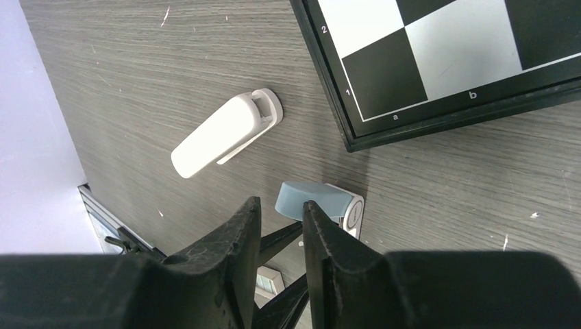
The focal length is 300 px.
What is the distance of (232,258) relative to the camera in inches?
2.93

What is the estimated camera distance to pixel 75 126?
55.8 centimetres

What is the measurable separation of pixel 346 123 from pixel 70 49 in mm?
469

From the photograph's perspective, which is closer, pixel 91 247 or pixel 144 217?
pixel 144 217

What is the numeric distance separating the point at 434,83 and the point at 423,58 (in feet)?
0.039

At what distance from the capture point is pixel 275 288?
0.308m

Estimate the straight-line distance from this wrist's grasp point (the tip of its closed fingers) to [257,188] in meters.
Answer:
0.131

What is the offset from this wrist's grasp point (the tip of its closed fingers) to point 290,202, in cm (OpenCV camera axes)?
(0.5, 0.0, 1.0)

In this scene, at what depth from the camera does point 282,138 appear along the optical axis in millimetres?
234

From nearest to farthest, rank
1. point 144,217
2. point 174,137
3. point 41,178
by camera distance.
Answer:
point 174,137
point 144,217
point 41,178

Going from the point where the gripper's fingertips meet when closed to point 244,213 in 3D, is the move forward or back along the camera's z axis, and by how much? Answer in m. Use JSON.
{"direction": "back", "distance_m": 0.033}

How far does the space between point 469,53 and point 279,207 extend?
11.1 cm

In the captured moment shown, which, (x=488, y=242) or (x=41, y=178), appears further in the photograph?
(x=41, y=178)

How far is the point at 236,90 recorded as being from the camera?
24.6 cm

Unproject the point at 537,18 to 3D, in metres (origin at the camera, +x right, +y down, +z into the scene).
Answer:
(0.089, -0.053, 0.104)

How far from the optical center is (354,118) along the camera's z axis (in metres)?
0.165

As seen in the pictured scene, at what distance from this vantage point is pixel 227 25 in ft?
0.737

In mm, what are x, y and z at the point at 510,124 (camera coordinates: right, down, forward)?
(105, -21, 138)

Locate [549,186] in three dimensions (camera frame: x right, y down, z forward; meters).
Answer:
(0.123, 0.008, 0.138)

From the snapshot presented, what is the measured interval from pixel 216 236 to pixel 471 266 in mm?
74

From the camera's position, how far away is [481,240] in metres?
0.167

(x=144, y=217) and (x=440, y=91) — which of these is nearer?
(x=440, y=91)

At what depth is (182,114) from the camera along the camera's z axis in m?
0.310

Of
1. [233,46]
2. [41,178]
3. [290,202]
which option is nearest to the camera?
[290,202]

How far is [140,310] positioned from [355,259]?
0.168ft

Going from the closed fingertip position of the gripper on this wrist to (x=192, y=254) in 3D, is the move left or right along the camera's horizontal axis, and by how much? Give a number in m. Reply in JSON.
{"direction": "left", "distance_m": 0.021}

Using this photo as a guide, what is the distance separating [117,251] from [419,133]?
0.737 m
